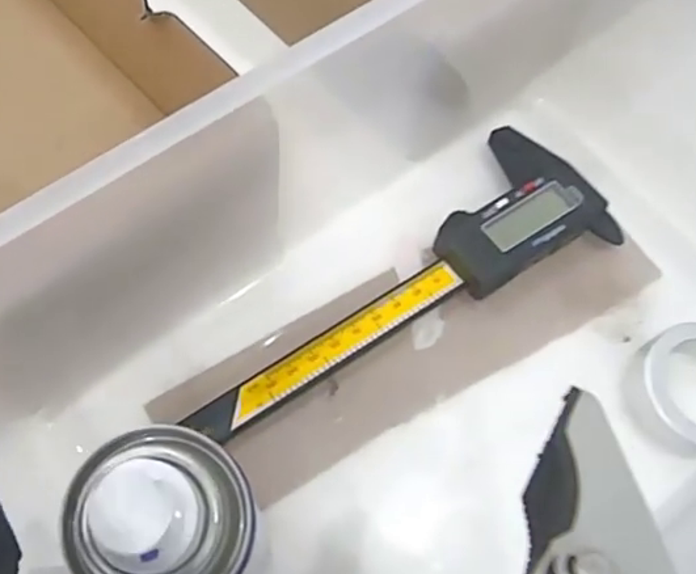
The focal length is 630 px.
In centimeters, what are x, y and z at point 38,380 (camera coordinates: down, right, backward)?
(3.2, -10.9, -20.9)

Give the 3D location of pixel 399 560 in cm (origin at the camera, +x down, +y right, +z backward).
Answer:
(9.9, 1.9, -22.0)

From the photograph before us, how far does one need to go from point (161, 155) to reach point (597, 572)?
0.476ft

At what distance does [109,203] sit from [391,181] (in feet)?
0.490

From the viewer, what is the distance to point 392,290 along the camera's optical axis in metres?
0.260

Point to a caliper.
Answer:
[399,299]

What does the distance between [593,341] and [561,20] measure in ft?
0.438

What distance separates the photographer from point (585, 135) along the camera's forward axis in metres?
0.318

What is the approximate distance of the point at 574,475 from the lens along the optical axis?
0.338ft

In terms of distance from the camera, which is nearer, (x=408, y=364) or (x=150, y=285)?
(x=150, y=285)

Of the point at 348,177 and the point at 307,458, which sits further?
the point at 348,177

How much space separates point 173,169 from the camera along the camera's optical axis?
0.600ft

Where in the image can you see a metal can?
[159,527]

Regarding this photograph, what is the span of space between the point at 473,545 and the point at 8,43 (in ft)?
1.042

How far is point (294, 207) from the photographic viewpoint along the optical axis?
25.4cm

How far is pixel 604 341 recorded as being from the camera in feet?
0.879

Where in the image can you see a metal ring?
(648,392)

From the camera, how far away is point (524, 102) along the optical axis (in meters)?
0.321

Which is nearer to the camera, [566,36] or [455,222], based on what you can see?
[455,222]

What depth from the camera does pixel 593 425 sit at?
0.373ft
